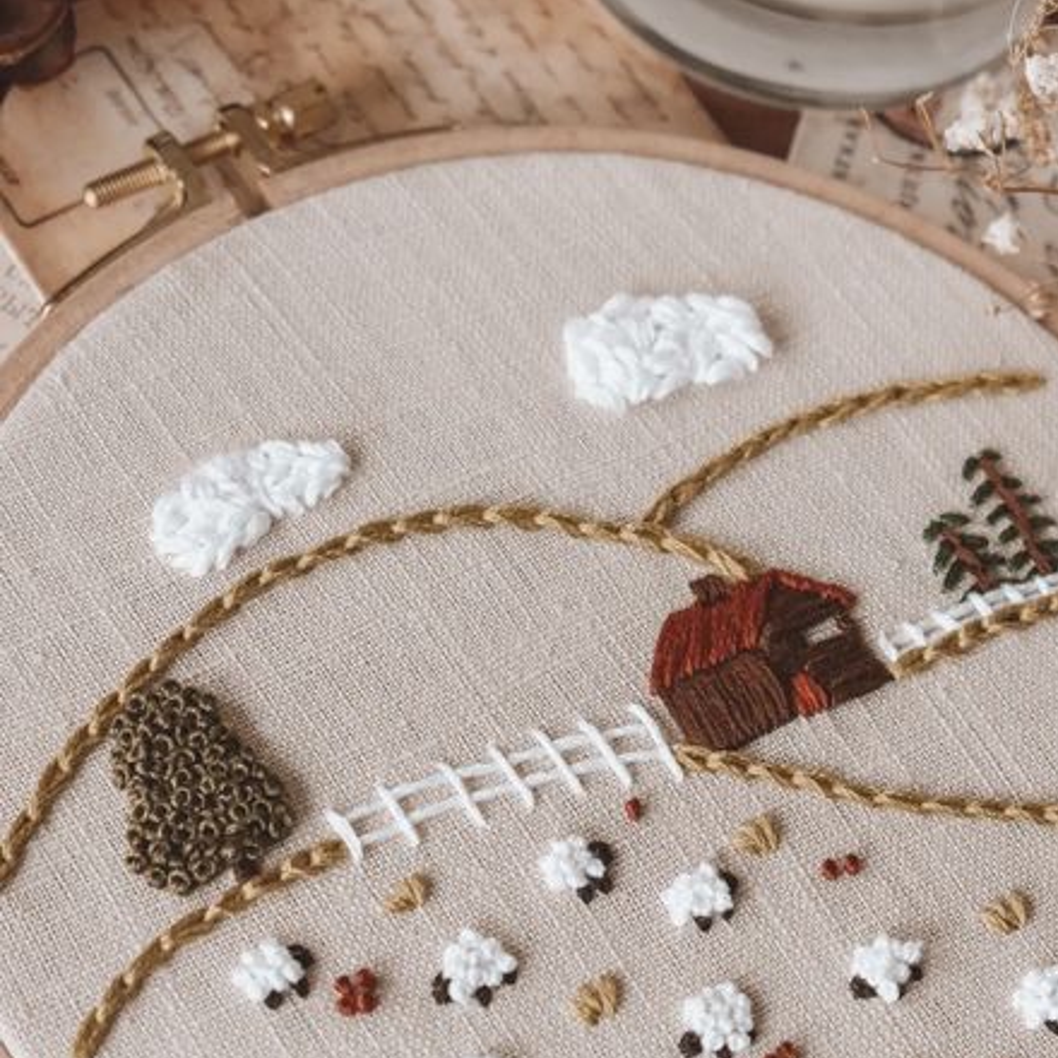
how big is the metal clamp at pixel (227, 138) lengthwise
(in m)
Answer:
About 0.03 m.
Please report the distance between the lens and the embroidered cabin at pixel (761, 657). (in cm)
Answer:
About 36 cm.
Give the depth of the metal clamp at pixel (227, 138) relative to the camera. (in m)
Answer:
About 0.40 m.
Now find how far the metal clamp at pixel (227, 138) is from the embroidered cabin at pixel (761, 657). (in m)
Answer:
About 0.10 m.
